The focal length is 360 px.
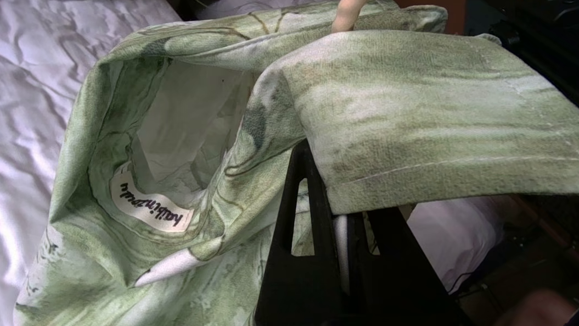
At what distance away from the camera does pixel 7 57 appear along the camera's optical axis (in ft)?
1.872

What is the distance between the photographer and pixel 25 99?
523mm

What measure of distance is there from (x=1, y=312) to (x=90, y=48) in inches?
20.72

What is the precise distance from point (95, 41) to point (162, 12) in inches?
12.82

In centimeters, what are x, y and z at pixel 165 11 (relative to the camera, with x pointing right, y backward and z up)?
(-35.3, -101.0, 43.1)

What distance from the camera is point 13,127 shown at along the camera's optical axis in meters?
0.480

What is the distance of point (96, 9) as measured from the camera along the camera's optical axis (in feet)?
2.650

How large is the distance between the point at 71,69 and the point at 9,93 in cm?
12.5

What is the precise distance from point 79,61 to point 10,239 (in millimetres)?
386

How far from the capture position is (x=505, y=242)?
1186mm

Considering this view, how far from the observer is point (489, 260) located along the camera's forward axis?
1160 millimetres

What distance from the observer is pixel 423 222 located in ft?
3.585

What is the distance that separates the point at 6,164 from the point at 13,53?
0.815 ft

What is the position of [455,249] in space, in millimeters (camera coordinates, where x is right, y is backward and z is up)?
(490, -1033, -254)

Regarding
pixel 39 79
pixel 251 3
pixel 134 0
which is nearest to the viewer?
pixel 39 79

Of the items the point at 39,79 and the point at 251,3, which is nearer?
the point at 39,79

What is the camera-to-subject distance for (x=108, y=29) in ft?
2.538

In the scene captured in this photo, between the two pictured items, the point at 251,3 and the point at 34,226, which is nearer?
the point at 34,226

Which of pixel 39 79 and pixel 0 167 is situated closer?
pixel 0 167

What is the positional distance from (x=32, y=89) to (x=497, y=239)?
4.297ft

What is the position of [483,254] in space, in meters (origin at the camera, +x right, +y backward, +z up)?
(0.609, -1.095, -0.288)

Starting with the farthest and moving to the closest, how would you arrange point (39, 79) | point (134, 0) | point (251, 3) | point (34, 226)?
point (251, 3) > point (134, 0) > point (39, 79) > point (34, 226)

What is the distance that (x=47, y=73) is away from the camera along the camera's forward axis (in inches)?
23.02
